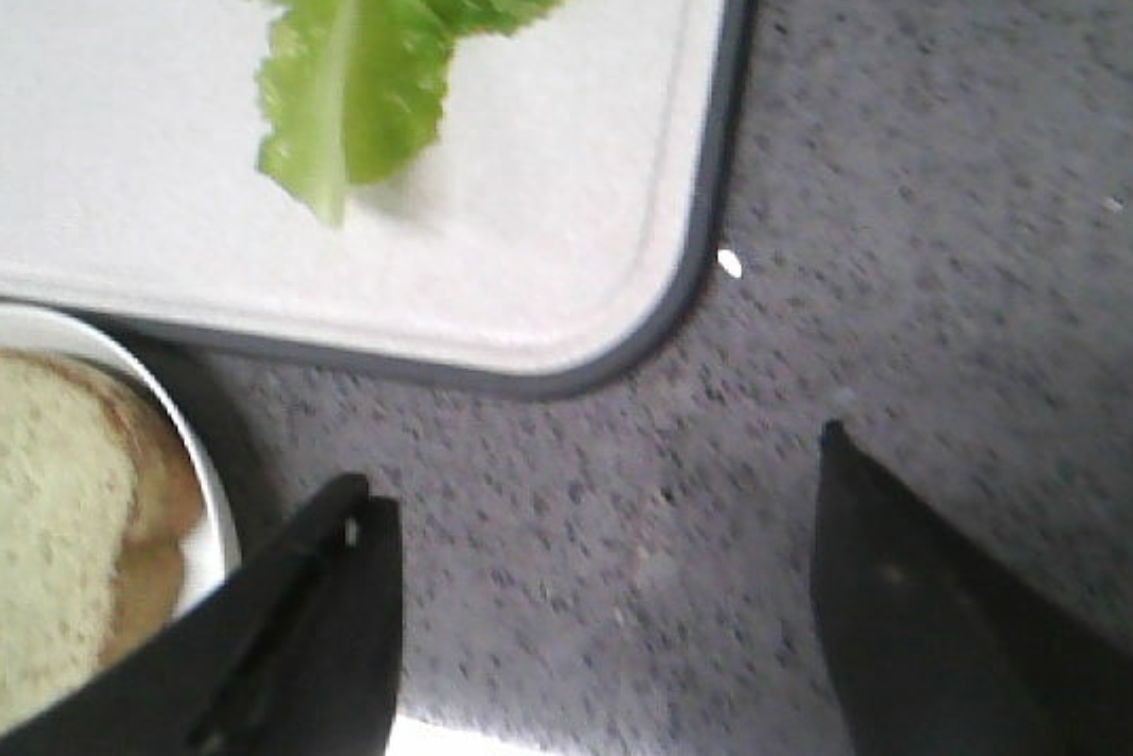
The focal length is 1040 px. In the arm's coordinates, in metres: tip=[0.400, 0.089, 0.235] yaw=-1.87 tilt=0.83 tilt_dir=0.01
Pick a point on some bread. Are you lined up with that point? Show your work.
Bread: at (51, 481)
Spot straight below the gripper: (787, 629)
Gap right in the picture ≈ -0.171 m
Gap up in the picture ≈ 0.039 m
Picture right, in the arm's axes = (cos(yaw), sin(yaw)) = (cos(-1.87), sin(-1.87)) = (-0.295, -0.956)
Picture up, in the arm's axes = (-sin(yaw), cos(yaw)) = (0.956, -0.295)
Move = gap right × picture right + gap up × picture up = -0.171 × (-0.295, -0.956) + 0.039 × (0.956, -0.295) = (0.088, 0.152) m
Goal = tip + move = (0.400, 0.089) + (0.088, 0.152) = (0.488, 0.241) m
Distance to move = √(0.088² + 0.152²) = 0.176 m
Lined up (within 0.02 m)? 0.176 ≥ 0.02, so no
